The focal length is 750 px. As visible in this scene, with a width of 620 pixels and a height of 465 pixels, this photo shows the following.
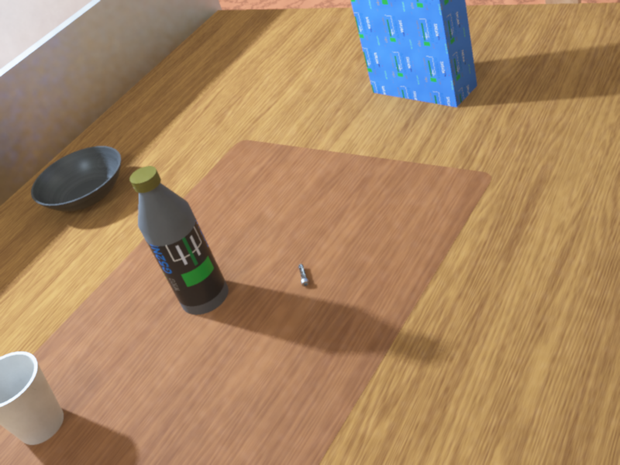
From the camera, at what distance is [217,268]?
0.88 meters

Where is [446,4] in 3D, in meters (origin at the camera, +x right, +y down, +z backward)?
(0.180, -0.301, -0.983)

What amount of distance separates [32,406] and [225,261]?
29.1cm

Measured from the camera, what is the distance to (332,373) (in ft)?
2.52

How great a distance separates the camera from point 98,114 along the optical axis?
1.35 m

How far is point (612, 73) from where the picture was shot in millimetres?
1034

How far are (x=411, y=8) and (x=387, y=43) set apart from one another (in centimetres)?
8.1

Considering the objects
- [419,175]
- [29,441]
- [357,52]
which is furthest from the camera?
[357,52]

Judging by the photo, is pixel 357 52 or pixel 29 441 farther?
pixel 357 52

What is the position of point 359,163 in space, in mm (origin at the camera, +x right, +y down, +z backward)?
(68, -95, -1031)

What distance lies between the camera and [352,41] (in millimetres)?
1314

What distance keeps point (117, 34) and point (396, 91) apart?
0.56 m

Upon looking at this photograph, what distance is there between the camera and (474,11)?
1278mm

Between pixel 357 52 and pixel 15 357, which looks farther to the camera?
pixel 357 52

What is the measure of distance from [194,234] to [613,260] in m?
0.45

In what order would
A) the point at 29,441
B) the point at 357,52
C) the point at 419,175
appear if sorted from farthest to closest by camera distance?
the point at 357,52 → the point at 419,175 → the point at 29,441

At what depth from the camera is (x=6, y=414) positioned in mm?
753

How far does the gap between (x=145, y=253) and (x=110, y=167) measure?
0.23m

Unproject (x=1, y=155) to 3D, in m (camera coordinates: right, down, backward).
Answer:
(-0.494, -0.124, -1.196)

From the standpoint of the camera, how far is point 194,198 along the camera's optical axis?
1.07 metres

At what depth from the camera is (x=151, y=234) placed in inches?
31.80

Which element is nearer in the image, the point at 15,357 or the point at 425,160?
the point at 15,357

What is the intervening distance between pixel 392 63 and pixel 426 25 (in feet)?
0.33
